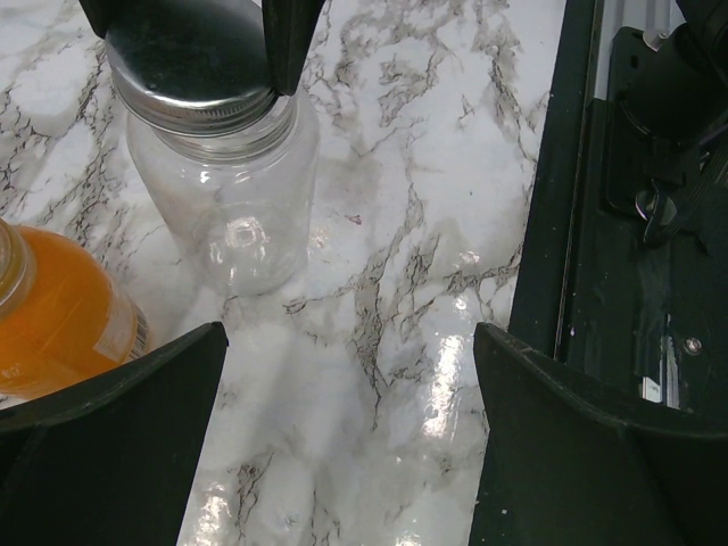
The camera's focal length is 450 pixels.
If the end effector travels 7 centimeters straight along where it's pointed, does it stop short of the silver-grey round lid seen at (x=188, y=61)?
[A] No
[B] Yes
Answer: A
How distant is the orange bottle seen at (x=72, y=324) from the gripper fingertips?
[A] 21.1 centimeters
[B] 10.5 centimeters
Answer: B
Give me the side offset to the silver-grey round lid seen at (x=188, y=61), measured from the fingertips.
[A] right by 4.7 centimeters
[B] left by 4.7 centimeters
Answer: B
